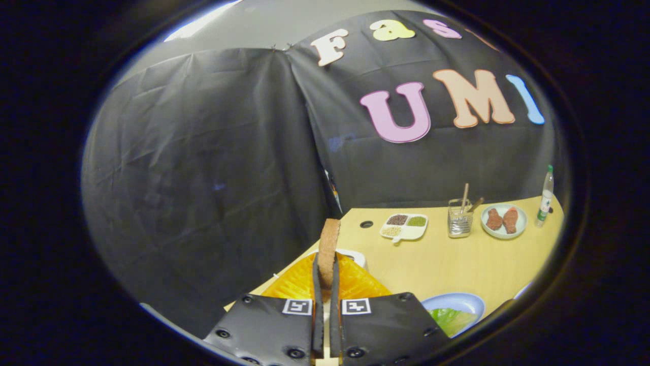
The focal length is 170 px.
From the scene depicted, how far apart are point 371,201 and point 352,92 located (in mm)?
685

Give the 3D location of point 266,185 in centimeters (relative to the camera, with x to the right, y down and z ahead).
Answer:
(-29.5, -2.3, 74.5)

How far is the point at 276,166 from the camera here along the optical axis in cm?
77.6

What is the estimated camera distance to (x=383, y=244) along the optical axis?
503 mm

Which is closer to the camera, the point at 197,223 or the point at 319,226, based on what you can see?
the point at 197,223

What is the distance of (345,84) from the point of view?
0.713m

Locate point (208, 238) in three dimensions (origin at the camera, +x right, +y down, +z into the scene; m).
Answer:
(-0.504, 0.233, 0.532)

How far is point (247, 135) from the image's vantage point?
68.2 cm

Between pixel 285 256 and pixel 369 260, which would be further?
pixel 285 256

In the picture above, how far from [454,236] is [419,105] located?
621mm

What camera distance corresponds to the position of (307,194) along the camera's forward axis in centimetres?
87.9

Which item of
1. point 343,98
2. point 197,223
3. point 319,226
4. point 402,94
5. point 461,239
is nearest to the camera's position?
point 461,239

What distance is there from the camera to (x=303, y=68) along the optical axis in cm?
78.3

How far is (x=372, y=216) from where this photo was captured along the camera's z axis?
72.7 centimetres

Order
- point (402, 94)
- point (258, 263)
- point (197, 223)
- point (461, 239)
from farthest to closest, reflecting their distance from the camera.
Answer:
point (258, 263) > point (402, 94) > point (197, 223) > point (461, 239)

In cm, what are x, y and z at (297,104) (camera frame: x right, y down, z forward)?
(-18.4, -56.4, 83.6)

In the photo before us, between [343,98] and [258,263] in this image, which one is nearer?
[258,263]

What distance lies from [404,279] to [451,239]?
0.729ft

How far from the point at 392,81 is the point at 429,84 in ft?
0.586

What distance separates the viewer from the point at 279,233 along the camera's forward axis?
767 millimetres

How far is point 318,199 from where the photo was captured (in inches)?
35.68

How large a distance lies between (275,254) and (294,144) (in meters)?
0.659

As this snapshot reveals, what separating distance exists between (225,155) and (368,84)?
30.59 inches
